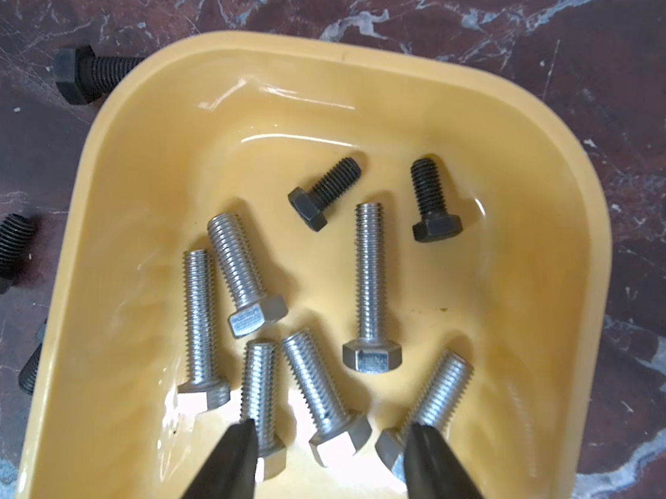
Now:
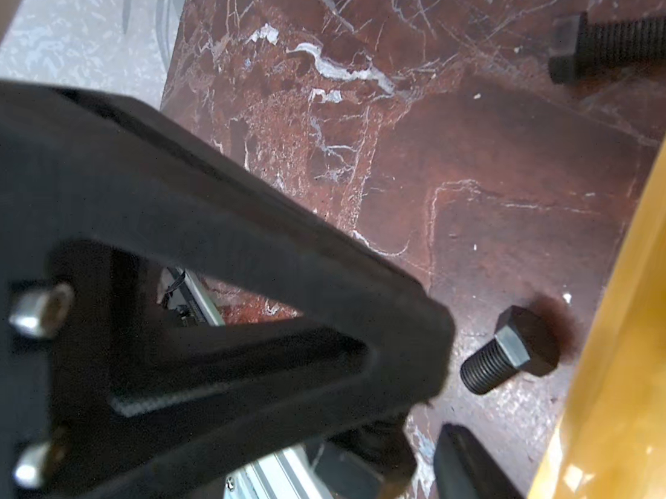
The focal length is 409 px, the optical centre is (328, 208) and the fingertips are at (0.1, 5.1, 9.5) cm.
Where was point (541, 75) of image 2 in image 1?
[61, 95]
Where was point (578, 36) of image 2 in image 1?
[76, 66]
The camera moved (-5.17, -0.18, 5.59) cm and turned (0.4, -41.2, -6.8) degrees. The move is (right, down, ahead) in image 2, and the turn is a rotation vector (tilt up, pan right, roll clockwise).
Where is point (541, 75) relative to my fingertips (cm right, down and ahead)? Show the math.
In image 1: (61, 95)
Lens distortion: small
Corrected for the turn = (61, 95) rotated by (-0.4, 41.2, 6.8) degrees = (398, 105)
Parallax in x = 398 − 541 = -143 px
Pixels from centre = 398 − 328 = 70 px
Depth = (focal length × move right − pixels from centre × move ahead) / parallax = (409 × (-5.17) − 70 × 5.59) / (-143) = (-2114.53 − 391.3) / (-143) = -2505.83 / (-143) = 17.5 cm
Right of the camera ≈ 9.2 cm
Down from the camera ≈ -5.4 cm
Offset = (right, down, depth) − fingertips = (9.2, -5.4, 17.5) − (0.1, 5.1, 9.5) = (9.1, -10.5, 8.0) cm
Is that point where the fingertips would close? no
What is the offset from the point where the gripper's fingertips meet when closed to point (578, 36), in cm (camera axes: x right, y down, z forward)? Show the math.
In image 1: (76, 66)
Lens distortion: small
Corrected for the turn = (76, 66) rotated by (-0.4, 41.2, 6.8) degrees = (412, 78)
Parallax in x = 412 − 578 = -166 px
Pixels from centre = 412 − 328 = 84 px
Depth = (focal length × move right − pixels from centre × move ahead) / parallax = (409 × (-5.17) − 84 × 5.59) / (-166) = (-2114.53 − 469.56) / (-166) = -2584.09 / (-166) = 15.6 cm
Right of the camera ≈ 9.6 cm
Down from the camera ≈ -6.1 cm
Offset = (right, down, depth) − fingertips = (9.6, -6.1, 15.6) − (0.1, 5.1, 9.5) = (9.5, -11.2, 6.1) cm
Is that point where the fingertips would close? no
